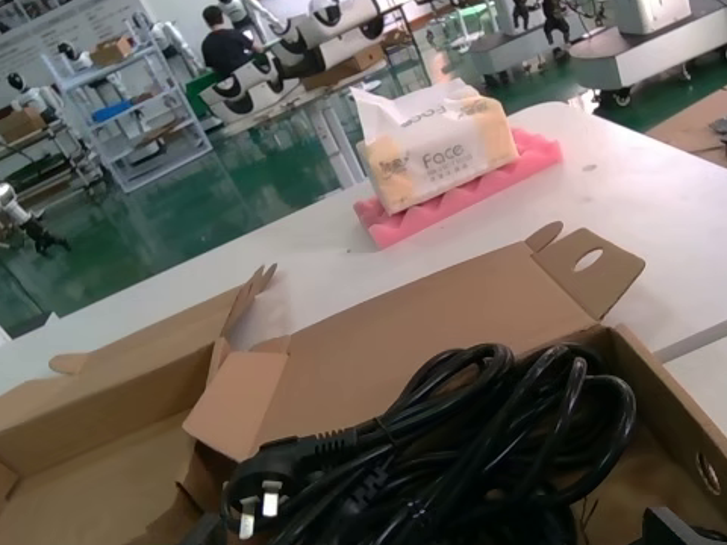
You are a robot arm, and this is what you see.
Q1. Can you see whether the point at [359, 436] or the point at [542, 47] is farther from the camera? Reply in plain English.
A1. The point at [542, 47] is the more distant one.

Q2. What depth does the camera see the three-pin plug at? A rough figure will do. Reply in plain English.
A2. It's about 1 foot away.

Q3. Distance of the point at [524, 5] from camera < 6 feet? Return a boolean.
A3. false

